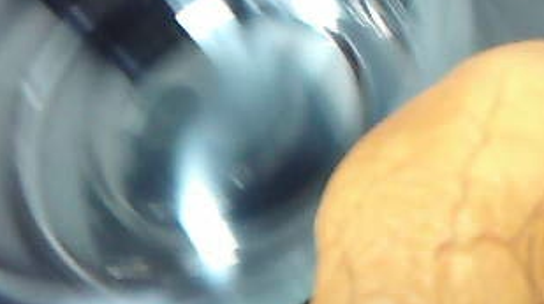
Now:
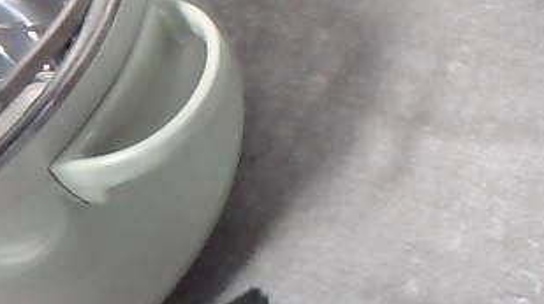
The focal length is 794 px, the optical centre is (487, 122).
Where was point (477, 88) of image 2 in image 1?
out of view
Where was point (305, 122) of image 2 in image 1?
hidden
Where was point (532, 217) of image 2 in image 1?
out of view
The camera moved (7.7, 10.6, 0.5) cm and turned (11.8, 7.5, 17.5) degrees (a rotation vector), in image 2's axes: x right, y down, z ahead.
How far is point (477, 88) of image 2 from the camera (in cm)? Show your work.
Match in image 1: out of view, so can't triangulate
Depth ≈ 39.9 cm
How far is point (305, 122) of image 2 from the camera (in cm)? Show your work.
Match in image 1: hidden, so can't triangulate
Depth ≈ 39.6 cm
